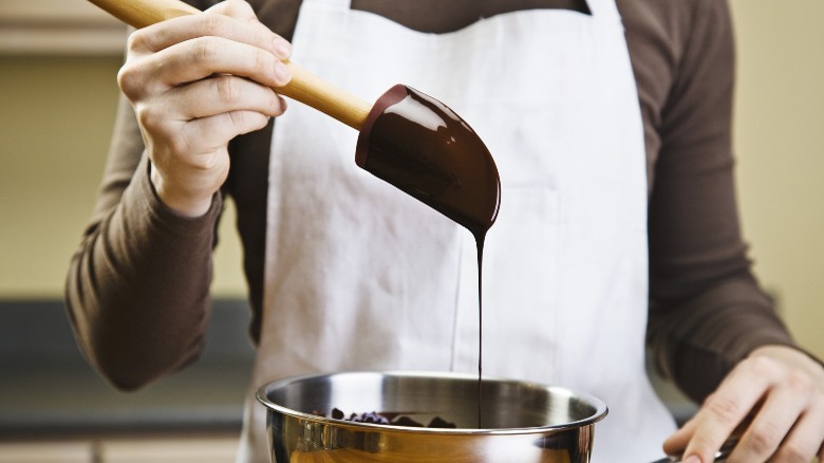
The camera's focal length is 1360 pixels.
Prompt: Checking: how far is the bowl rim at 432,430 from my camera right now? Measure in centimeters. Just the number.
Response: 72.9

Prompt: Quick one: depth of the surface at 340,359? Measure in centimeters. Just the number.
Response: 107.2

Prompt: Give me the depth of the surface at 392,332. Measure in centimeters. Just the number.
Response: 105.7

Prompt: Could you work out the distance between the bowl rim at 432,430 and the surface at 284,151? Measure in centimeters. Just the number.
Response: 38.7

